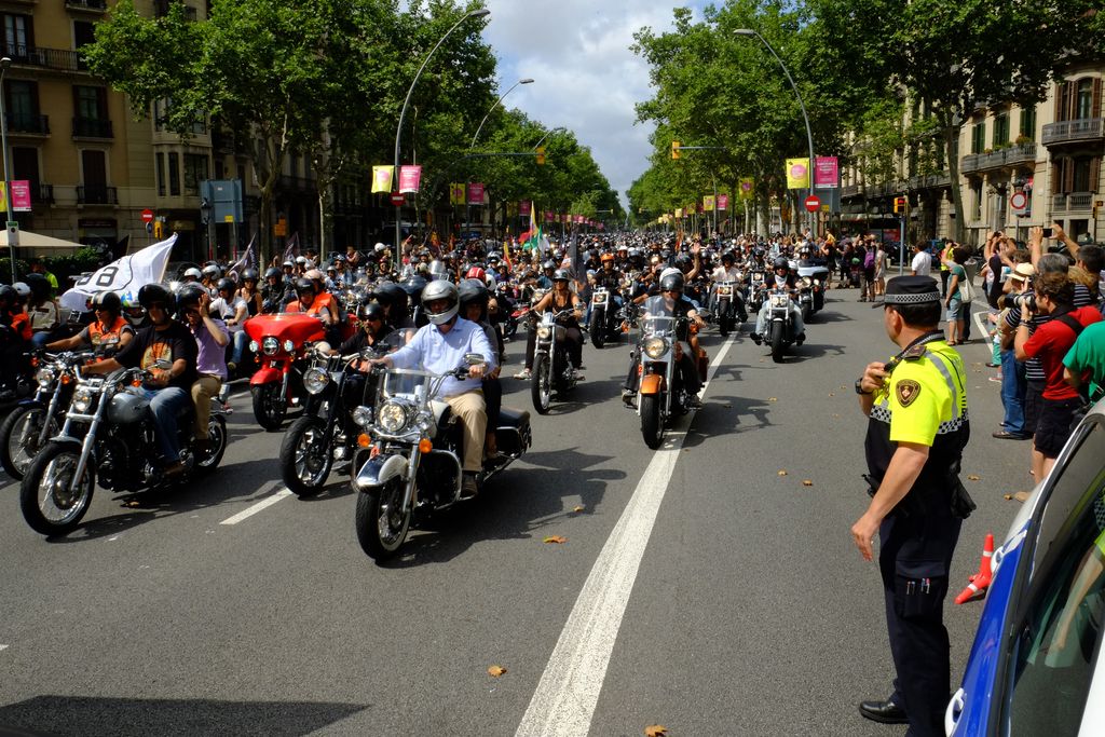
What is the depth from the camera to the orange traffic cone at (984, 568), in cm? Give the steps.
Edge pixels: (992, 533), (957, 605)
True size across the line of sight ≈ 24.4 cm
Size in the image = sqrt((992 - 957)^2 + (605 - 533)^2) = 80 px
Focal length ≈ 1040 px
Depth = focal length * true size / size in the image = 1040 * 24.4 / 80 = 317.2 cm
